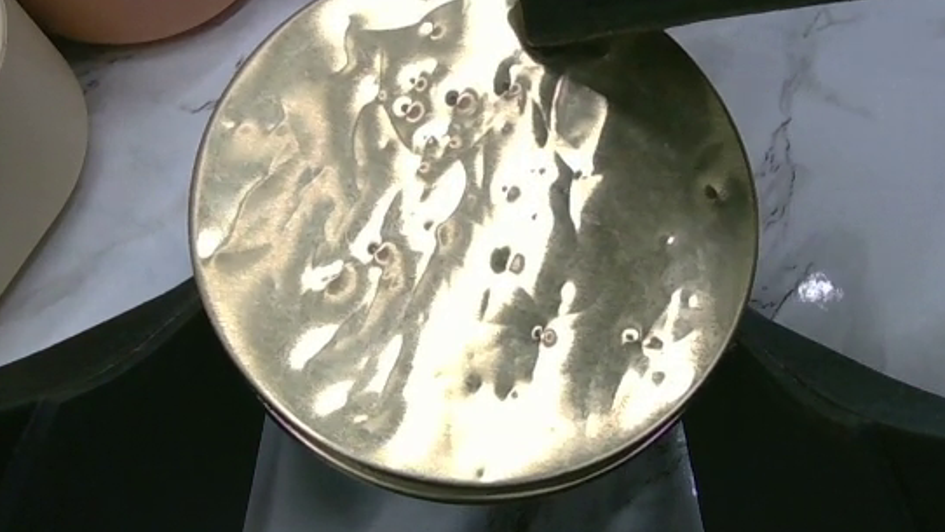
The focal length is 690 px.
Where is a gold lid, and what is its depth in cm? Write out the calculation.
Position in the image: (473, 259)
Edge pixels: (213, 119), (720, 352)
Apparent size = √((720 - 213)² + (352 - 119)²) = 558 px
Actual size ≈ 7.8 cm
Distance from the camera = focal length × actual size / apparent size = 690 × 7.8 / 558 = 9.6 cm
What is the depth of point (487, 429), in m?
0.085
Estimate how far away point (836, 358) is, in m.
0.093
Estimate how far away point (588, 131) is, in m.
0.102
